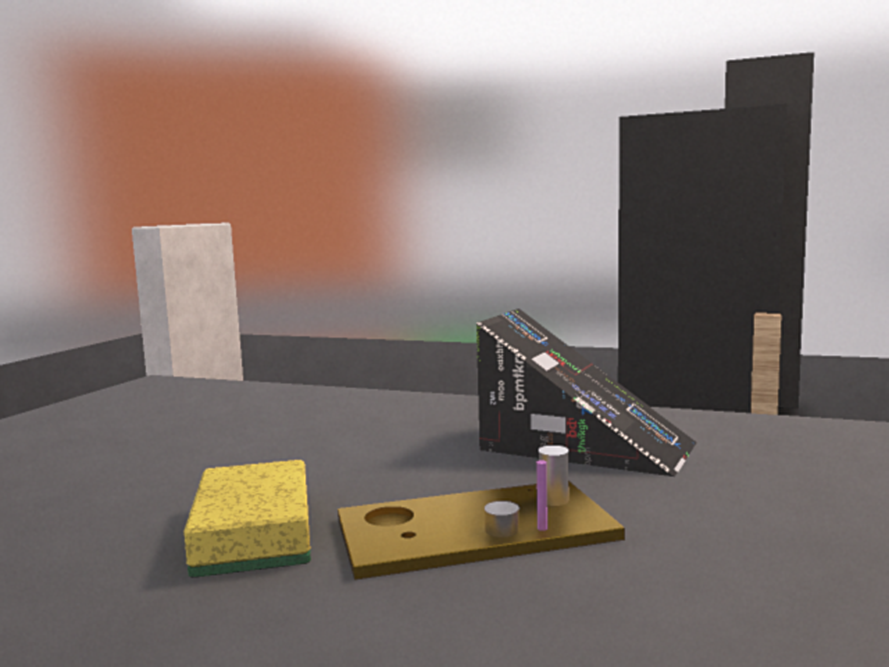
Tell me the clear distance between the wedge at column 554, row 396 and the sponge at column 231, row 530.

about 16 cm

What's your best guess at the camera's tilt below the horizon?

about 9°

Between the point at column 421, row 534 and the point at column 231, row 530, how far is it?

about 11 cm

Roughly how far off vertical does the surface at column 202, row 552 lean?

about 0°

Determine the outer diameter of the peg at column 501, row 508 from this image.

about 2 cm

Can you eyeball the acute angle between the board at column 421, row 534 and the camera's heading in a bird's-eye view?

about 76°

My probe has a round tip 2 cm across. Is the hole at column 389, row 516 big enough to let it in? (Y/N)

Y

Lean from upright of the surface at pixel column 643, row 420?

about 56°

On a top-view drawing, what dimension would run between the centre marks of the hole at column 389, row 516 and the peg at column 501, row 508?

about 7 cm

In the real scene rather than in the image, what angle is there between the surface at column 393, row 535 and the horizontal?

about 1°

